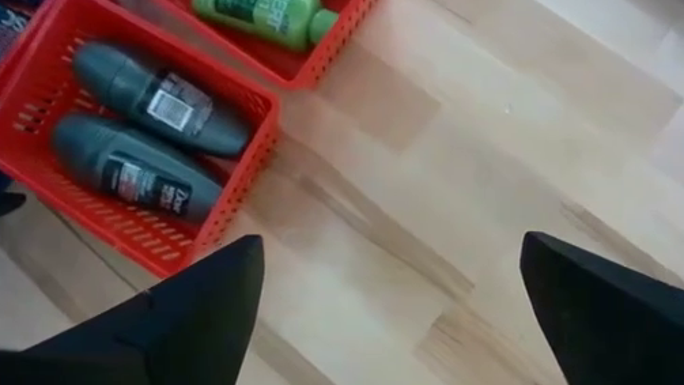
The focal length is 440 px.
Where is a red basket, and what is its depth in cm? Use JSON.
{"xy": [155, 238], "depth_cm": 25.5}
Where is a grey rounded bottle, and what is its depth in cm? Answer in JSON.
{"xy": [120, 162], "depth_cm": 25.3}
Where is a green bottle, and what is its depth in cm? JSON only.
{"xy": [271, 8], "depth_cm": 26.8}
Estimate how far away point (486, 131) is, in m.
0.271
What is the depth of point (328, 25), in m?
0.264
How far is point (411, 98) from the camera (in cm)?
28.0
